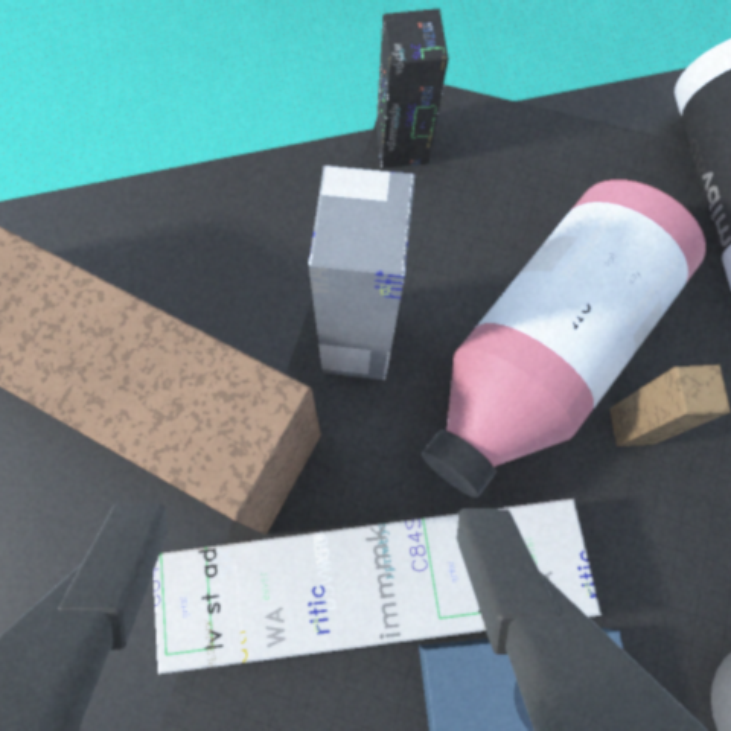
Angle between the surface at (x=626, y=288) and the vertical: 71 deg
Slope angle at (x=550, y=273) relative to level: 39 deg
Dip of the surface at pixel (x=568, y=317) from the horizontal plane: 3 deg
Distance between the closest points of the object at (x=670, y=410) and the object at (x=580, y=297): 1.0 cm
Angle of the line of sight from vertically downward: 17 deg
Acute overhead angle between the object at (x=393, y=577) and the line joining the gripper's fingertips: 8 deg
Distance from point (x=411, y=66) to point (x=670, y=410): 18.4 cm
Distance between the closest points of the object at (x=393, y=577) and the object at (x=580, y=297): 0.7 cm
